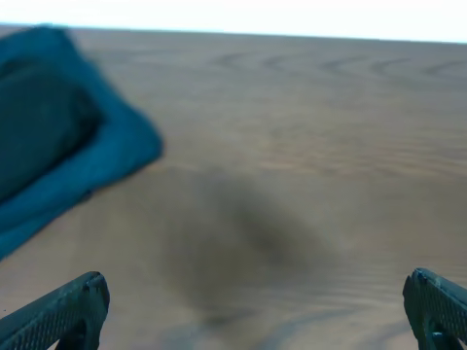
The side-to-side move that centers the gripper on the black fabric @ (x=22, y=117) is 23 cm left.
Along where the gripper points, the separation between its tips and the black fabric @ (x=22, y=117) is 23 cm.
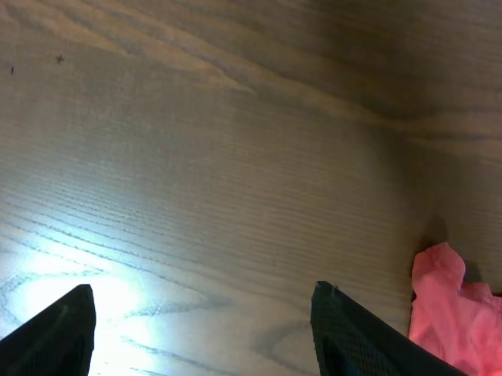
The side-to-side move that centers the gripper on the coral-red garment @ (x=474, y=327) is 23 cm right.
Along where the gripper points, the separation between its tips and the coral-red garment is 14 cm.
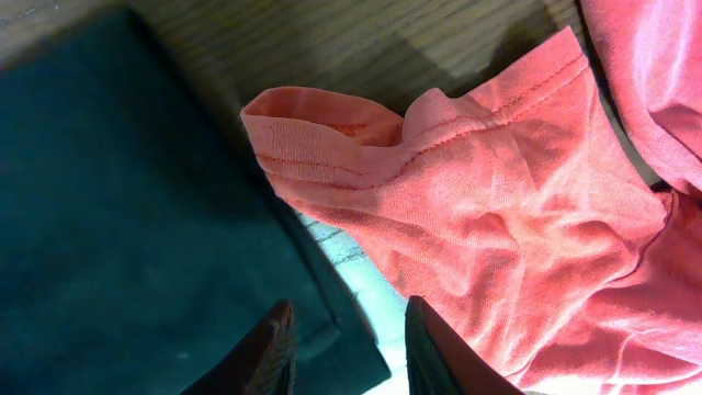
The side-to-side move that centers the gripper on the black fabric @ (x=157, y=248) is 7 cm left.
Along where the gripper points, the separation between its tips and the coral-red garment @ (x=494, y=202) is 4 cm.
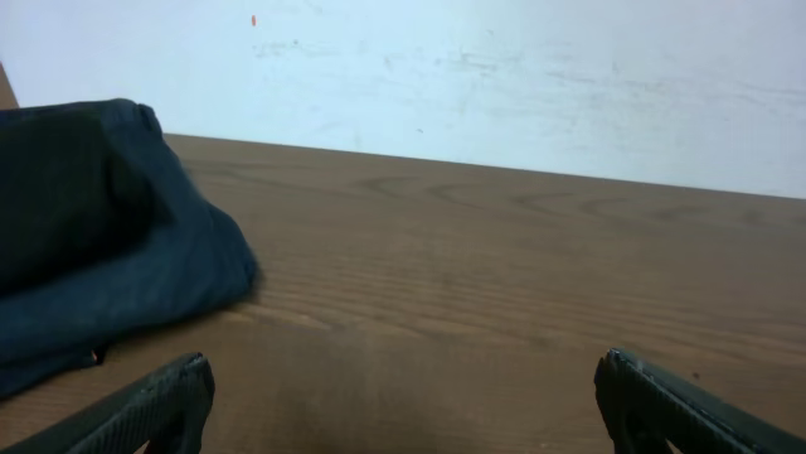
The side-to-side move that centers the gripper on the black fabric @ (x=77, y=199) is 18 cm left.
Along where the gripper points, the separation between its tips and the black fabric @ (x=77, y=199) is 14 cm.
